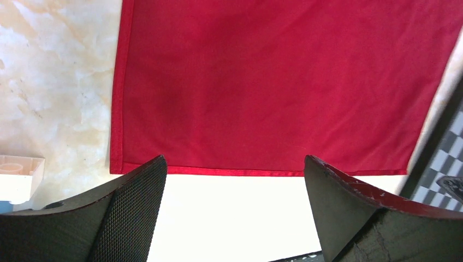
From the end effector fingertips to the red cloth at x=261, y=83 it is 121 mm.
